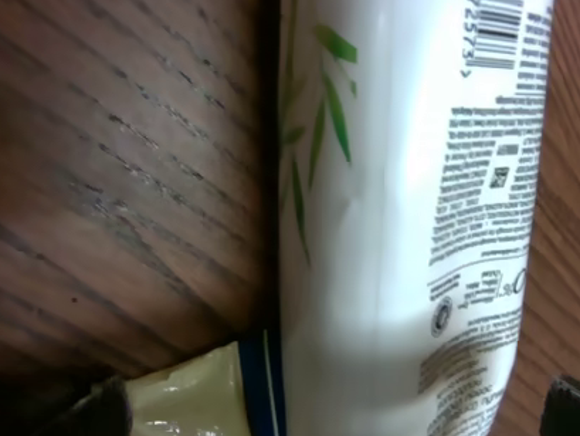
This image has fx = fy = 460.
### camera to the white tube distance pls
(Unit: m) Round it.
0.07

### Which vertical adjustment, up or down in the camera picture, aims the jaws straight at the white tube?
up

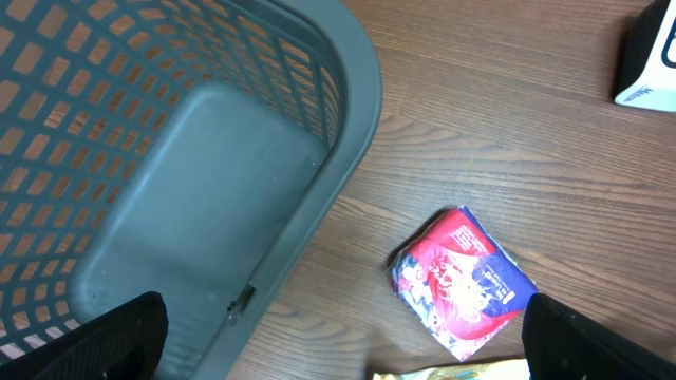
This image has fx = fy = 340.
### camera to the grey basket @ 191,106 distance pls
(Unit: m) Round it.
0.46

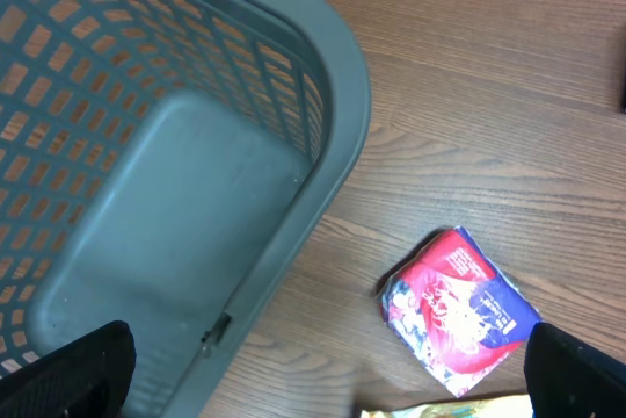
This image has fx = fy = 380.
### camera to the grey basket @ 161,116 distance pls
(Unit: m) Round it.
0.46

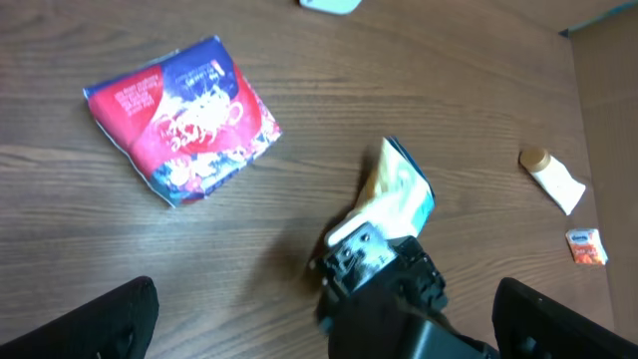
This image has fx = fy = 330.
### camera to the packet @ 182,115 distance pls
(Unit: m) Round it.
0.28

